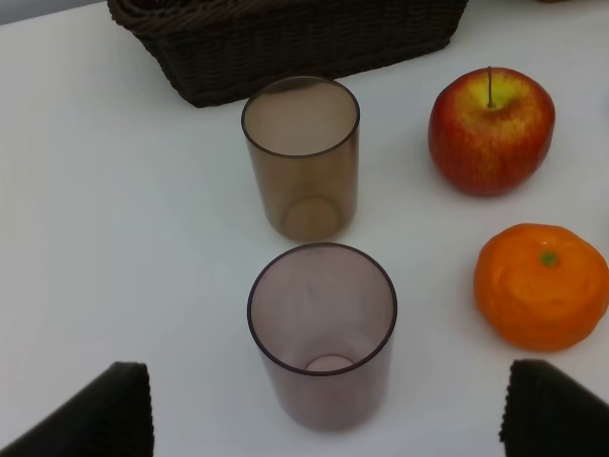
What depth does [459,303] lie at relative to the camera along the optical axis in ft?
1.335

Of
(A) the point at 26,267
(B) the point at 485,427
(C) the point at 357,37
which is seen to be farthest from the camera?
(C) the point at 357,37

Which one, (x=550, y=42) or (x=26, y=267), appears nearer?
(x=26, y=267)

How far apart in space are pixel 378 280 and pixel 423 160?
19.5 centimetres

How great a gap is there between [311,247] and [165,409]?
138mm

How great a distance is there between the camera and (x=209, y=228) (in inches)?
17.44

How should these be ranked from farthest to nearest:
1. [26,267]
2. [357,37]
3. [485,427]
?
[357,37] → [26,267] → [485,427]

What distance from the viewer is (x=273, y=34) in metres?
0.476

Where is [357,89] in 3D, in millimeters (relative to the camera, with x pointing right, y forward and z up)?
(46, 531, 121)

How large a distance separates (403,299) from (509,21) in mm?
317

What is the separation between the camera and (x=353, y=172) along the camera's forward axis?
393 millimetres

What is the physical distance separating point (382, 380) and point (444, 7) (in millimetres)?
327

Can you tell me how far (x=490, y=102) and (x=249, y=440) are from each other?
264 millimetres

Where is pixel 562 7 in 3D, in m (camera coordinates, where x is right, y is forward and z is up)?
(0.244, 0.583, 0.209)

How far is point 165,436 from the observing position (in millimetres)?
357

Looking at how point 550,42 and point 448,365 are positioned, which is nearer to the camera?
point 448,365

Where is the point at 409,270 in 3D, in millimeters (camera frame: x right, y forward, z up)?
(73, 423, -29)

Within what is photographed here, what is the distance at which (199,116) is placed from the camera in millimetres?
512

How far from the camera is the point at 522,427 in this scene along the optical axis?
11.3cm

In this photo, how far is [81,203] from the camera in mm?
455

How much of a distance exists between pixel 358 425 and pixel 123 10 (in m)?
0.315

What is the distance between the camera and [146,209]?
452 millimetres
